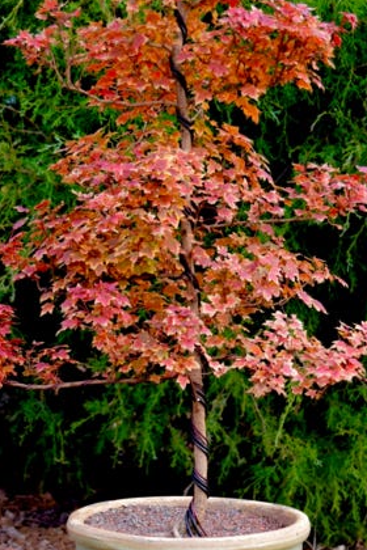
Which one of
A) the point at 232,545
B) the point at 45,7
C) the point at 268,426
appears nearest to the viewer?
the point at 232,545

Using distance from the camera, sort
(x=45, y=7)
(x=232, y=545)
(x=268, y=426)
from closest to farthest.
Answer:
(x=232, y=545), (x=45, y=7), (x=268, y=426)

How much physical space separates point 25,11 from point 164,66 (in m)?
1.60

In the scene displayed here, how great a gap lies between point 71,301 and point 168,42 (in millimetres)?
584

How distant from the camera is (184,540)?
1.61m

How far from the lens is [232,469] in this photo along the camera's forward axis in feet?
11.4

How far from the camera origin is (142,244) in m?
1.84

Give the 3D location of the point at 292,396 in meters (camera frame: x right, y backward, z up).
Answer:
(0.36, -3.11, -0.41)

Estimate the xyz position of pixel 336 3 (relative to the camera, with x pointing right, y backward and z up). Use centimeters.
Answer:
(48, -301, 85)

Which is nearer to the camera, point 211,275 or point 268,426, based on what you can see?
point 211,275

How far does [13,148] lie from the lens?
3232 millimetres

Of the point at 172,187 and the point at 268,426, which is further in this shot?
the point at 268,426

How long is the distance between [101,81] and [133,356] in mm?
625

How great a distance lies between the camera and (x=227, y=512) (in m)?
2.01

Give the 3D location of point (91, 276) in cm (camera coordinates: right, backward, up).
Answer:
(-19, -188, 0)

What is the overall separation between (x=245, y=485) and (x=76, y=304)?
5.36ft

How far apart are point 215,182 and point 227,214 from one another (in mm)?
150

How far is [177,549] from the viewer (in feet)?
5.27

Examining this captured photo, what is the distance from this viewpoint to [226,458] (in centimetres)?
322

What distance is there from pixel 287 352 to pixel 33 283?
1681 millimetres

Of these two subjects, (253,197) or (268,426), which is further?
(268,426)

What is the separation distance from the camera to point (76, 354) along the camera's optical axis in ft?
11.0

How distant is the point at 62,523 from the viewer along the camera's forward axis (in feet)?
11.8
